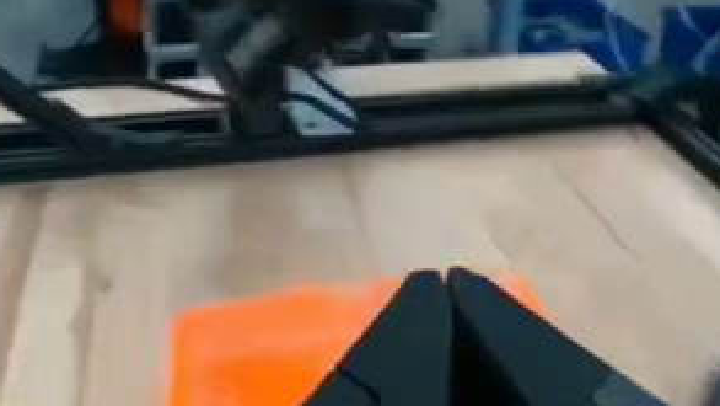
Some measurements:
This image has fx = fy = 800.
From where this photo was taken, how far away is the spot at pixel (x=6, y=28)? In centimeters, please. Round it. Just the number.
271
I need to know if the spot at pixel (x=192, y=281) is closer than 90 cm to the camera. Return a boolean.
true
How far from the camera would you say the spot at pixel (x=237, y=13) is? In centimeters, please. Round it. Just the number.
47
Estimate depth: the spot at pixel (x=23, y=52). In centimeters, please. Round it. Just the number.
255
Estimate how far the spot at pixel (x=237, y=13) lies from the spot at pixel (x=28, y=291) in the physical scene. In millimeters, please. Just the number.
227
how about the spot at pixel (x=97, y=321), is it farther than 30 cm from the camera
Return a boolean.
true
